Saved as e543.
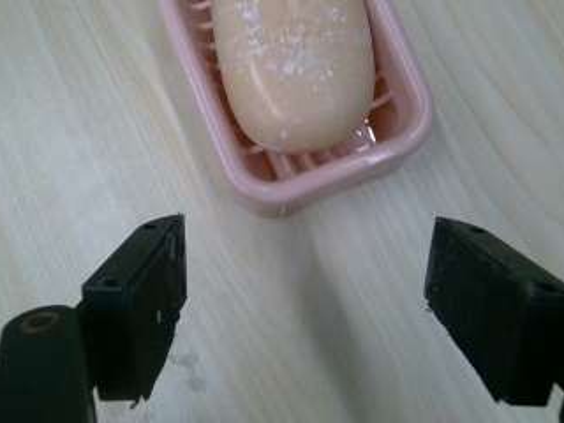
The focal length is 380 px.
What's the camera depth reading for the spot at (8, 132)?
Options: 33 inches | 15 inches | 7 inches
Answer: 7 inches
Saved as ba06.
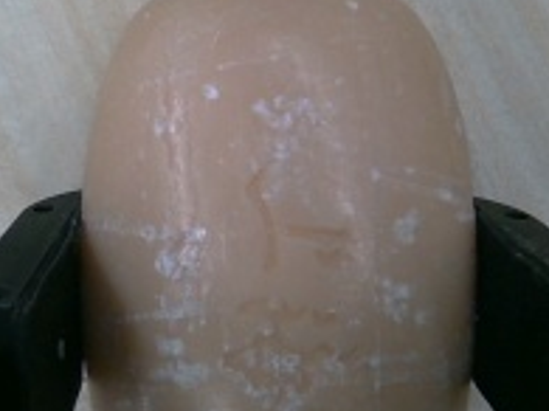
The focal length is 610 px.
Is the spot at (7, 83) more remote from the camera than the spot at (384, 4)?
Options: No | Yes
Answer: Yes
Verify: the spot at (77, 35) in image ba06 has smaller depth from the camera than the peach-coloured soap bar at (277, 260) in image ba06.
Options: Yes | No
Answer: No
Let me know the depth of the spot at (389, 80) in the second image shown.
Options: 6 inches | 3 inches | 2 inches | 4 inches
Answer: 3 inches
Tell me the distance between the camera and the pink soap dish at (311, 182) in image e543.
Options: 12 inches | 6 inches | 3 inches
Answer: 6 inches
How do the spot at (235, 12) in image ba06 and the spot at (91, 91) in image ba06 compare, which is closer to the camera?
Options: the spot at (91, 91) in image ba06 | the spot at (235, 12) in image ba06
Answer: the spot at (235, 12) in image ba06
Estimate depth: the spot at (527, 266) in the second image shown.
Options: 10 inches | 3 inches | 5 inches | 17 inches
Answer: 3 inches
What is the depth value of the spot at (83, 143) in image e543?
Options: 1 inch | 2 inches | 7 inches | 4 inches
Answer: 7 inches
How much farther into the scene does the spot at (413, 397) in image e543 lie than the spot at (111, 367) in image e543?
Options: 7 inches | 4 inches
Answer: 4 inches
